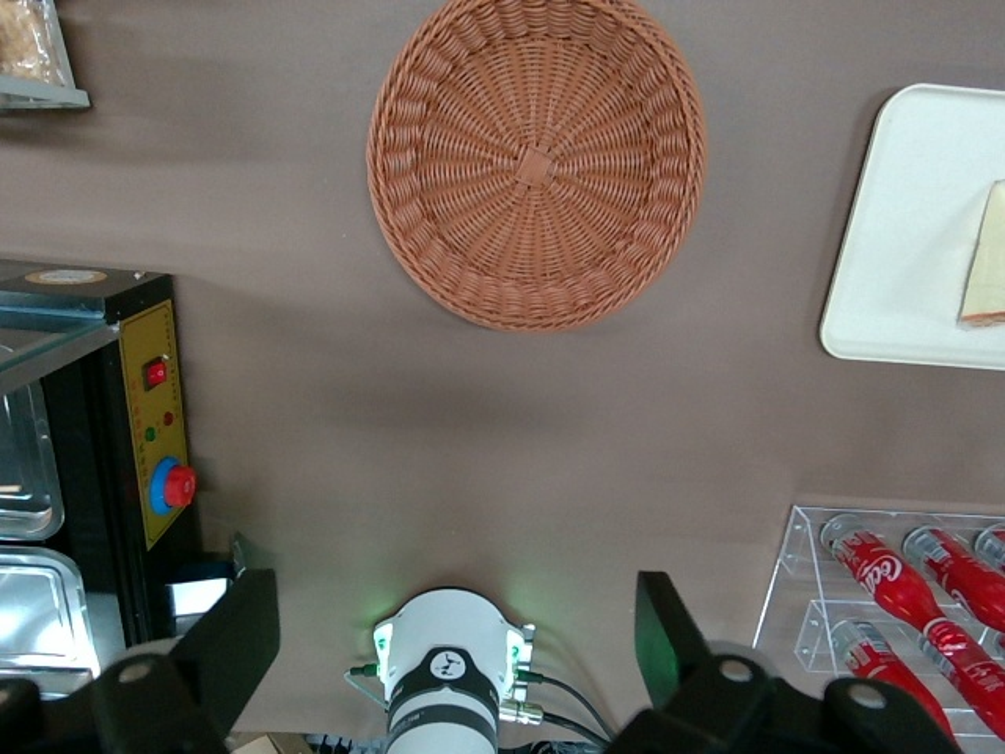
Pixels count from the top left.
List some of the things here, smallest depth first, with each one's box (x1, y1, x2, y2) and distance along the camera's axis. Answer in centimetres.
silver metal tray: [0, 383, 64, 540], 55.5 cm
round wicker basket: [367, 0, 705, 331], 56.7 cm
white rectangular tray: [820, 85, 1005, 369], 58.4 cm
silver metal tray: [0, 547, 99, 697], 60.6 cm
red soda bottle: [821, 514, 945, 633], 62.1 cm
red soda bottle: [831, 620, 953, 738], 66.5 cm
red soda bottle: [903, 526, 1005, 631], 69.6 cm
clear acrylic bottle rack: [754, 506, 1005, 754], 76.6 cm

